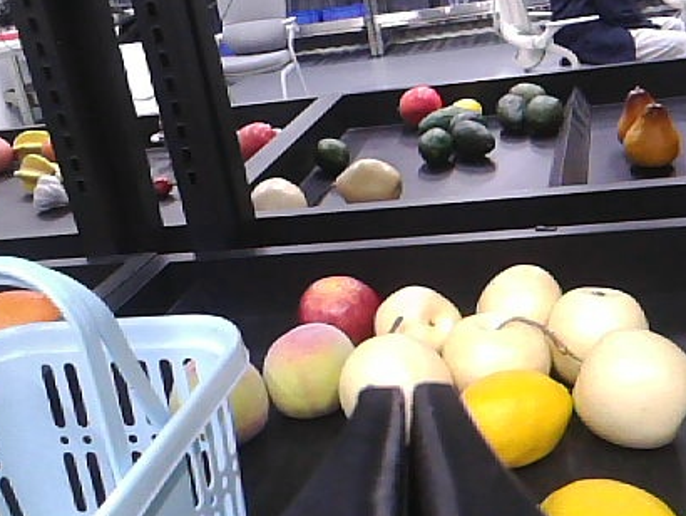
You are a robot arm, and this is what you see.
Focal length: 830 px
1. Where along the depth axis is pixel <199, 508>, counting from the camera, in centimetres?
Around 45.9 cm
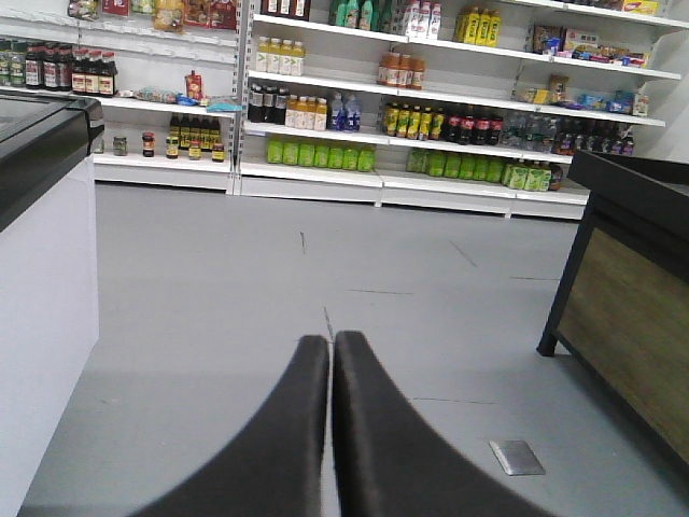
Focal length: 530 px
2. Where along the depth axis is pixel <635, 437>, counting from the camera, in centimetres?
Around 159.3 cm
